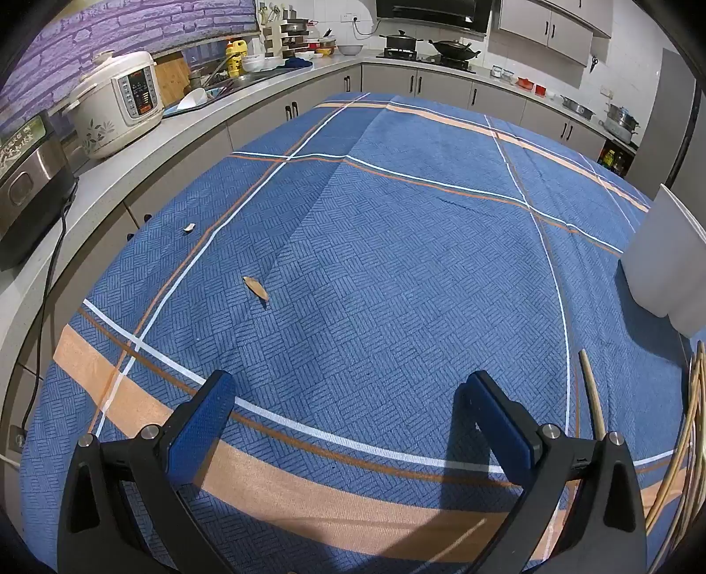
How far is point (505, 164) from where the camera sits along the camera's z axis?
0.780ft

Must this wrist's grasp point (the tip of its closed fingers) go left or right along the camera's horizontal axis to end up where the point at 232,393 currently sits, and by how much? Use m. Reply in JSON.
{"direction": "left", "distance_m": 0.049}

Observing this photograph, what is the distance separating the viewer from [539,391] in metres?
0.100

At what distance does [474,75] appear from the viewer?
1.263 metres

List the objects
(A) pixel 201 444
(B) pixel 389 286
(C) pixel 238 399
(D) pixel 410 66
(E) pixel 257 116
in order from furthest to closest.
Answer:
(D) pixel 410 66
(E) pixel 257 116
(B) pixel 389 286
(C) pixel 238 399
(A) pixel 201 444

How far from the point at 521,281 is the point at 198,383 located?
0.179 m

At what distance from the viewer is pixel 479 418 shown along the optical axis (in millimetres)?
89

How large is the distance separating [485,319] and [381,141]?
208 mm

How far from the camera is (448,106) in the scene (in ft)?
1.219

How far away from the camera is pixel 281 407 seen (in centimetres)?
10.0

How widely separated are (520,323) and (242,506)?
155mm

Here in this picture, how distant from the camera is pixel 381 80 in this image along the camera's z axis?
1480mm

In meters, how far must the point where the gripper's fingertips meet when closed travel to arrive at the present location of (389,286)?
0.043

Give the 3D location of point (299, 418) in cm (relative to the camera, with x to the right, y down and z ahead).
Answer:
(-2.1, 4.9, 9.8)

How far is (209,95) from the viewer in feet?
2.238

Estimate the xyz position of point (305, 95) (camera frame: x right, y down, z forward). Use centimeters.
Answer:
(-19.1, -81.9, 88.5)

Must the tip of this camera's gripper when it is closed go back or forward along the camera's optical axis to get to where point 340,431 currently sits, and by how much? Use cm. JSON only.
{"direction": "back", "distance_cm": 3.5}

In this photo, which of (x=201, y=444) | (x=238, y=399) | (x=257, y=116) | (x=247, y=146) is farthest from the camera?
(x=257, y=116)

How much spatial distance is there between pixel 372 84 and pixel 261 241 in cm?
202.1

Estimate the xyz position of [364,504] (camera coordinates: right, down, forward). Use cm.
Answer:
(0.5, 7.8, 7.8)

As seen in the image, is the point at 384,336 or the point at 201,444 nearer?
the point at 201,444

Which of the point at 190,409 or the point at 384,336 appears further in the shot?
the point at 384,336

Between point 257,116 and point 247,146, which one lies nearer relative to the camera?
point 247,146

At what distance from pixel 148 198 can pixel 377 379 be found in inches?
22.31

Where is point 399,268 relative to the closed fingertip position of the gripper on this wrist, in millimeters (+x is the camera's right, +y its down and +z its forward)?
(26, -49, 11)

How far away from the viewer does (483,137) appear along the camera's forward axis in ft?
0.931

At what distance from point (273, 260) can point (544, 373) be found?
155mm
